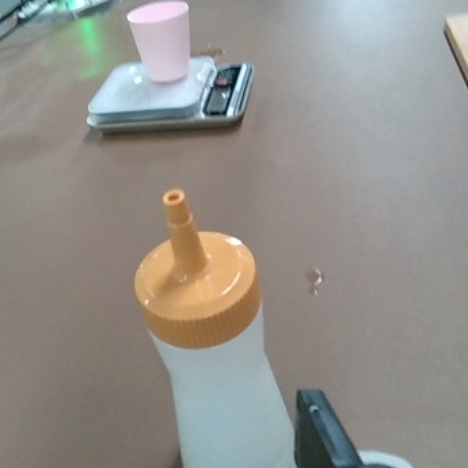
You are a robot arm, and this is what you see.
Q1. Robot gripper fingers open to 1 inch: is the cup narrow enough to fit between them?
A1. no

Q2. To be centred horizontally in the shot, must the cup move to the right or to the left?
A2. right

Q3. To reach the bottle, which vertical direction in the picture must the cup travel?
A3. down

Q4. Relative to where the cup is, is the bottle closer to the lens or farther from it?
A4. closer

